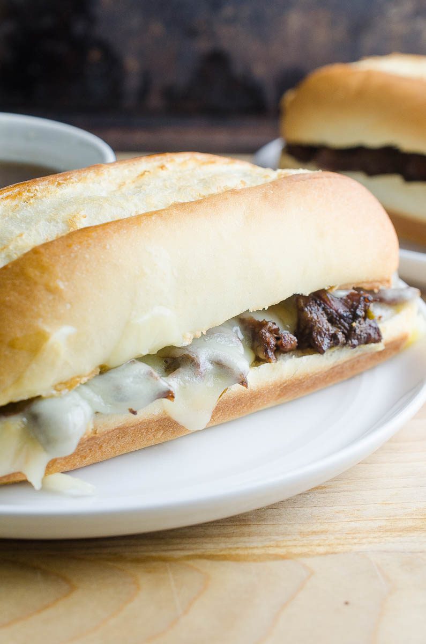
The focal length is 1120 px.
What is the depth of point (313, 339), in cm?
46.0
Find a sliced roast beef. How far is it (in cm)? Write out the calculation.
Position in the image: (335, 321)
Opposite edges: (297, 320), (376, 322)
Size in pixels = √((376 − 297)² + (322 − 320)²) = 79 px
Real size ≈ 3.3 cm
Distance from the camera = focal length × real size ÷ size in pixels = 1120 × 3.3 ÷ 79 = 46.8 cm
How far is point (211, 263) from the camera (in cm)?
42.6
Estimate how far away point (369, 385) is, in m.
0.476
